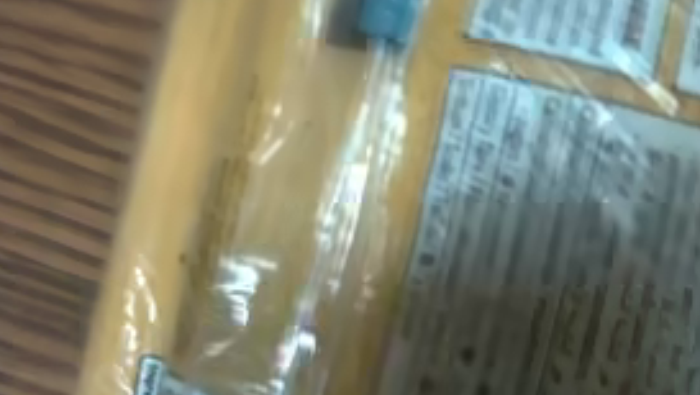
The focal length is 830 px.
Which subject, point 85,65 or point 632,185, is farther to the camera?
point 85,65

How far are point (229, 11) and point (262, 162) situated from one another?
2.0cm

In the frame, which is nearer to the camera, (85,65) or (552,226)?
(552,226)

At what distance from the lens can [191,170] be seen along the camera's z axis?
9.5cm

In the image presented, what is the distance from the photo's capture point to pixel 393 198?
0.080 meters

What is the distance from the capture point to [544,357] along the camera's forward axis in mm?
76

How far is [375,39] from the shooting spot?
0.085m

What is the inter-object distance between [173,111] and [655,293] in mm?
57

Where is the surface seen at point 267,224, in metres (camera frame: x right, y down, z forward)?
(-0.008, 0.003, 0.085)

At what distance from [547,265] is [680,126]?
0.019 m

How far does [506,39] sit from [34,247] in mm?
86

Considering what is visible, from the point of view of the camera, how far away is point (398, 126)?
8.2 centimetres

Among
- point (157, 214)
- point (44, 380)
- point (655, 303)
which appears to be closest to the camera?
point (655, 303)

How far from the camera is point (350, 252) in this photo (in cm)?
8.1

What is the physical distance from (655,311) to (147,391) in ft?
0.174

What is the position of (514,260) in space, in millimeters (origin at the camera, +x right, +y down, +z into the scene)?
(16, 6, 78)

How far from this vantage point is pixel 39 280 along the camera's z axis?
5.31 inches

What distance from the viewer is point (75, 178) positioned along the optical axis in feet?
0.449

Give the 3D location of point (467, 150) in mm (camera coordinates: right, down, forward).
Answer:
(12, -5, 80)

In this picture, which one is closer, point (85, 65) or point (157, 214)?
point (157, 214)

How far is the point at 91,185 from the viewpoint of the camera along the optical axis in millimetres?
136

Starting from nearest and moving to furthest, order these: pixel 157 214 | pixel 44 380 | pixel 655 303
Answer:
pixel 655 303 < pixel 157 214 < pixel 44 380
